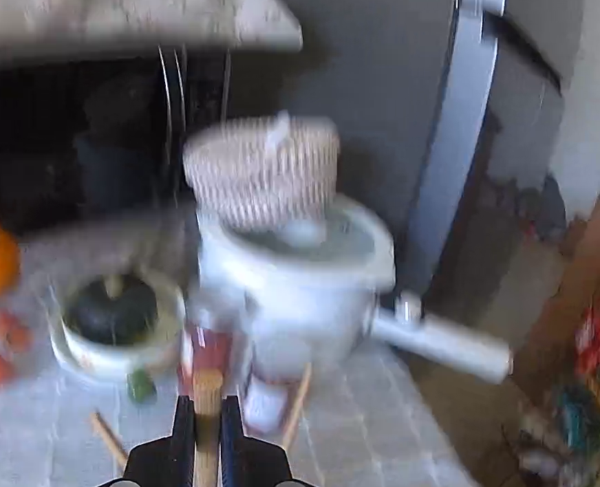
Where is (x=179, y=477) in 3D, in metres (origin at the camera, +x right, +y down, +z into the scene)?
(-0.025, 0.051, 0.079)

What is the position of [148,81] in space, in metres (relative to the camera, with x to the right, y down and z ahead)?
(-0.186, -0.219, 0.505)

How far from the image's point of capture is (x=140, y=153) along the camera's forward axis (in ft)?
1.80

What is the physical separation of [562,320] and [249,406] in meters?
0.95

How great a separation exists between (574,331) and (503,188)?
0.32 metres

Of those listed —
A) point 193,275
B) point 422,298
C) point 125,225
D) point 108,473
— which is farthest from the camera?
point 193,275

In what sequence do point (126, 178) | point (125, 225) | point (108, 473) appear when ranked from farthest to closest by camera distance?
point (125, 225) → point (126, 178) → point (108, 473)

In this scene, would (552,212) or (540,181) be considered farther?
(552,212)

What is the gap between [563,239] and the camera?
90.98 inches

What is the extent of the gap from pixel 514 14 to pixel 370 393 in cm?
58.2

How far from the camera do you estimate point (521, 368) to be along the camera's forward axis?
1.11 metres

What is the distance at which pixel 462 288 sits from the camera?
876mm

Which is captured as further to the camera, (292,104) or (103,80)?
(292,104)

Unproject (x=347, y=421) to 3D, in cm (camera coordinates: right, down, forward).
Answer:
(6.6, 21.5, 49.0)

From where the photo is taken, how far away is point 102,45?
43.5cm

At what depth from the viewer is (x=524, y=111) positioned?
70.6cm

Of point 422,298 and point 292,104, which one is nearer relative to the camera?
point 422,298

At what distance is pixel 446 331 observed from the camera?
51.7cm

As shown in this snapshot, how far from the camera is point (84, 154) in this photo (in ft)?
1.60

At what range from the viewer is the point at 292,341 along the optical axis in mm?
423

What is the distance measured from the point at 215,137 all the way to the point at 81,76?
0.18 meters

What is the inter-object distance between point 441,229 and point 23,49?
0.60 meters

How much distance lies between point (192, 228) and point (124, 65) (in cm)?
32.2
